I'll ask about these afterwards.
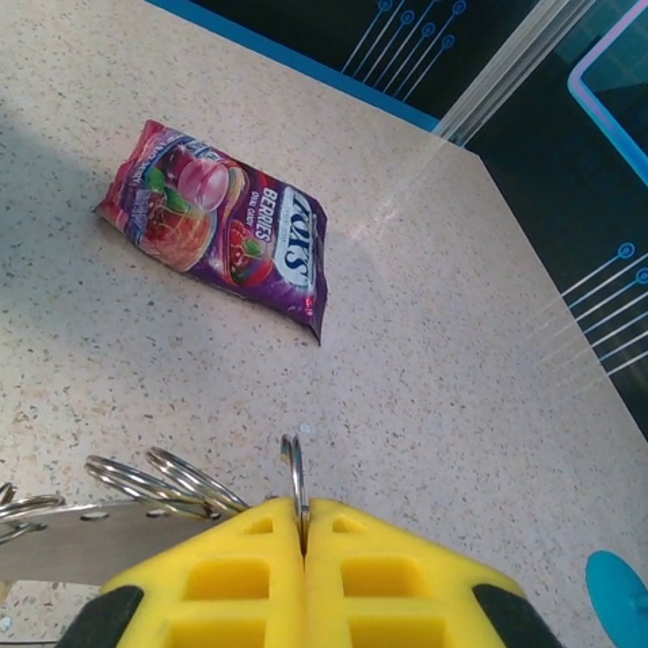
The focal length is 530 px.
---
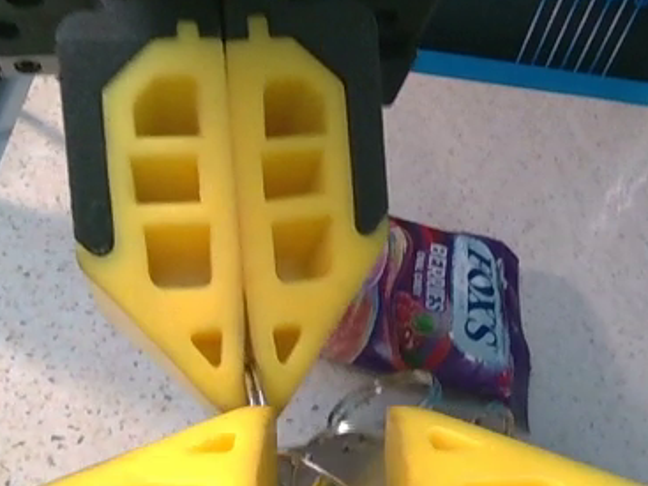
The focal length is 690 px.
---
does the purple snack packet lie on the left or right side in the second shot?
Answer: Right.
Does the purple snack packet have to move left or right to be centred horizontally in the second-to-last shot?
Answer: Right.
